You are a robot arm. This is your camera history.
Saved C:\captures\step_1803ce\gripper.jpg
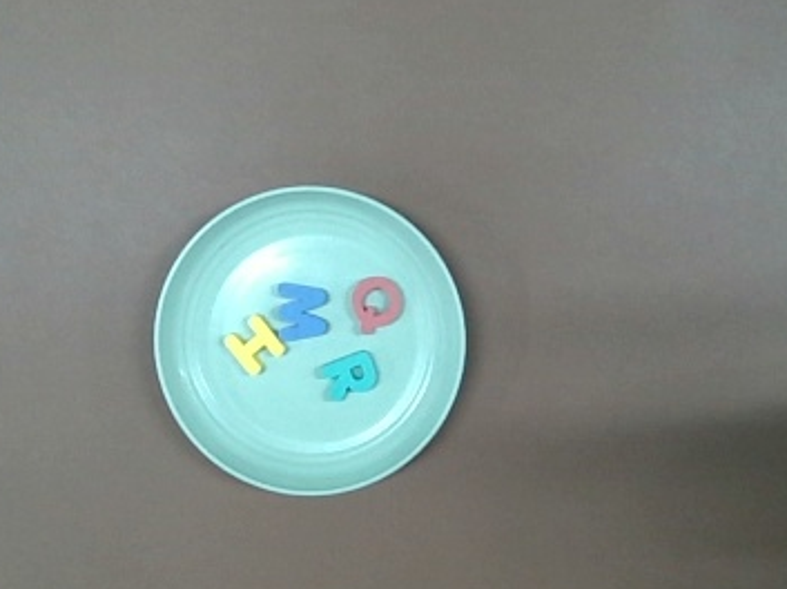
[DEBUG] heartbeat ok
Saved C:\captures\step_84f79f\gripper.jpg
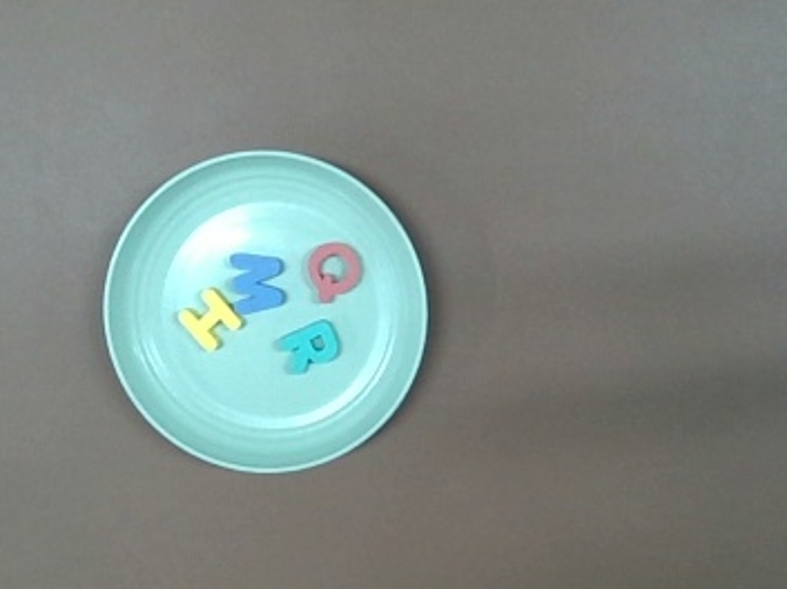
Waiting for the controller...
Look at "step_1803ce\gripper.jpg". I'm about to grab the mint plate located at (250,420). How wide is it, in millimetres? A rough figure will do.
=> 201
